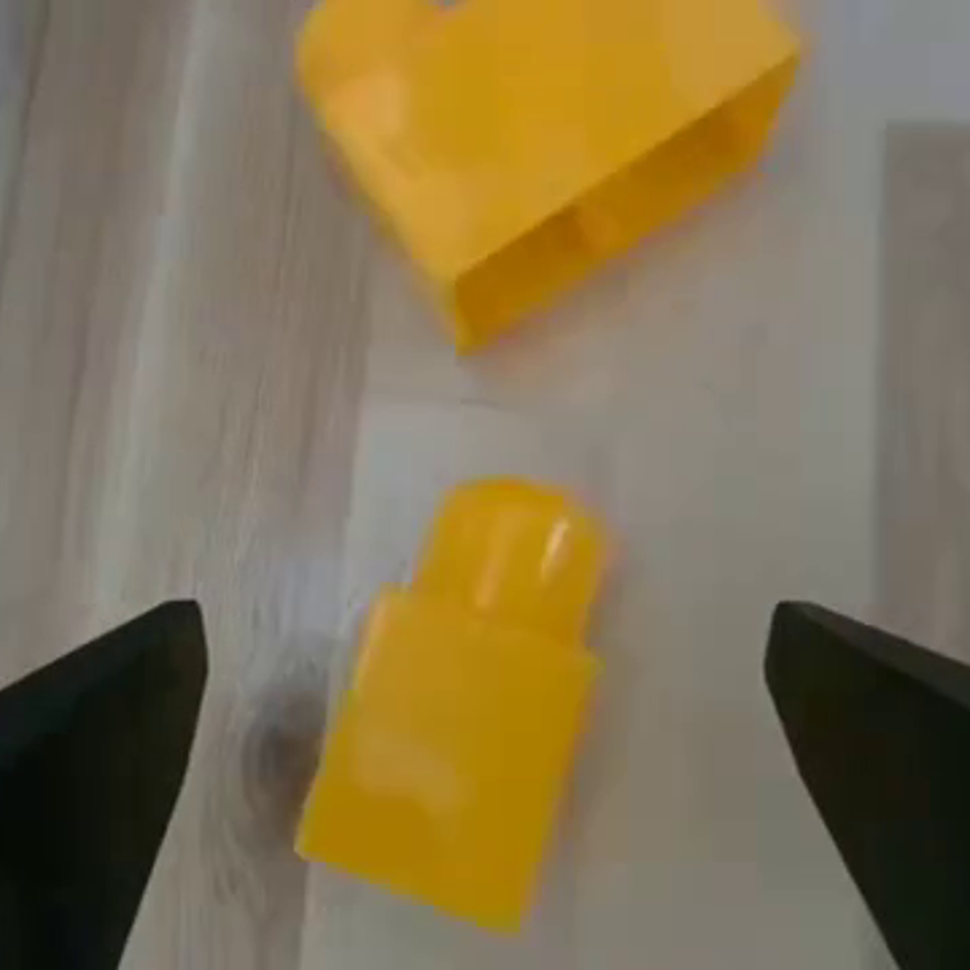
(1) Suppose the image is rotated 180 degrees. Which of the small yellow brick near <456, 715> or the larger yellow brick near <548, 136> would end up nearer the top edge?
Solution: the small yellow brick
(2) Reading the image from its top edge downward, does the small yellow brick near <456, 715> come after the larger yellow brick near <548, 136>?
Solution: yes
